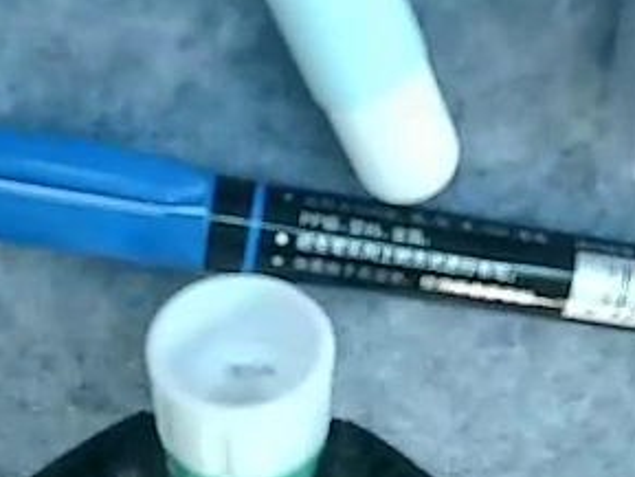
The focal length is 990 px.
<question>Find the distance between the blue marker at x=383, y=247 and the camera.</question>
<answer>About 109mm from the camera.</answer>
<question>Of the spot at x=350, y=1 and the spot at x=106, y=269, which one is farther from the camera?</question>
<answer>The spot at x=106, y=269 is the more distant one.</answer>
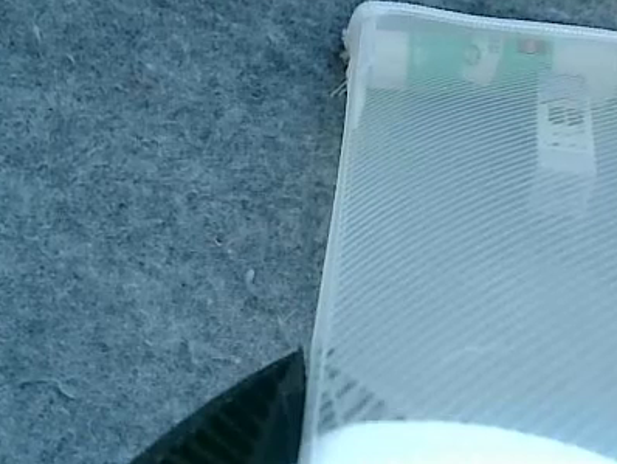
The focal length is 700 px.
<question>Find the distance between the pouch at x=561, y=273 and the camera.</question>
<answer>About 237mm from the camera.</answer>
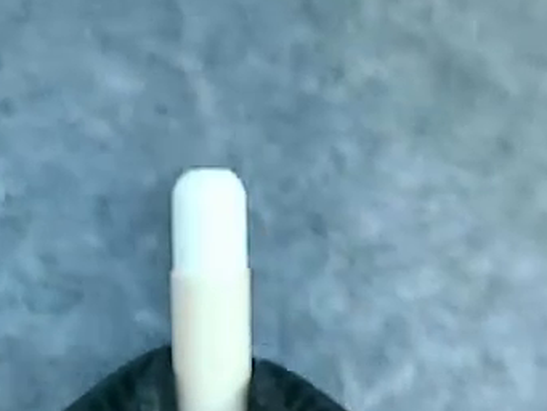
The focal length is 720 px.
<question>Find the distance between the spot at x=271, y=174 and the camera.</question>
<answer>About 136mm from the camera.</answer>
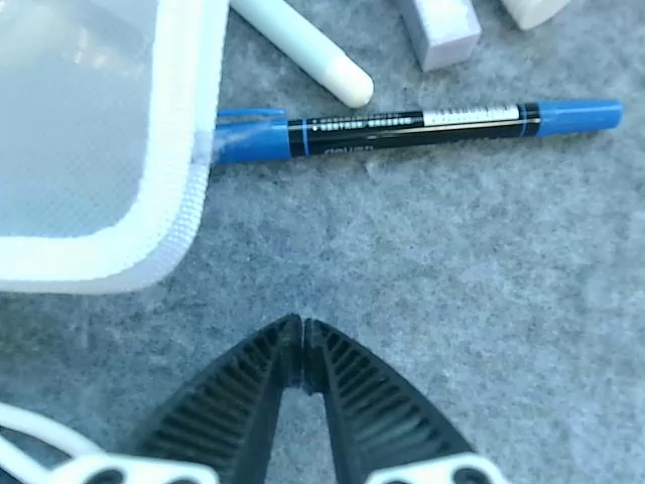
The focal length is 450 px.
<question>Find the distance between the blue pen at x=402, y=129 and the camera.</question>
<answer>About 137mm from the camera.</answer>
